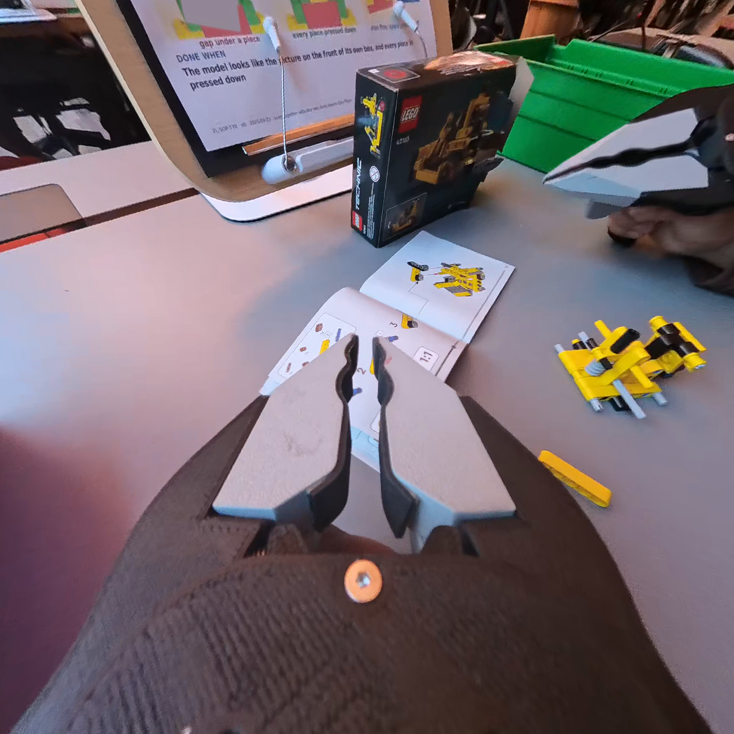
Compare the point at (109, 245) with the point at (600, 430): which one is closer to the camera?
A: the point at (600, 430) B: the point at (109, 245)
A: the point at (600, 430)

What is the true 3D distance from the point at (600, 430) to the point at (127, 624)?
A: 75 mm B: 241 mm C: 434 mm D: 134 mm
B: 241 mm

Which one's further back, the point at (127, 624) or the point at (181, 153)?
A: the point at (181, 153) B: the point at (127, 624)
A: the point at (181, 153)

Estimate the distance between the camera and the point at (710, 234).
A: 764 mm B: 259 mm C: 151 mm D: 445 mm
B: 259 mm

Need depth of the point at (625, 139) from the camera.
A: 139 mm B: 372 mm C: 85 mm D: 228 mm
D: 228 mm

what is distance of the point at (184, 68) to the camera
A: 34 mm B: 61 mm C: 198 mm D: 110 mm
C: 198 mm

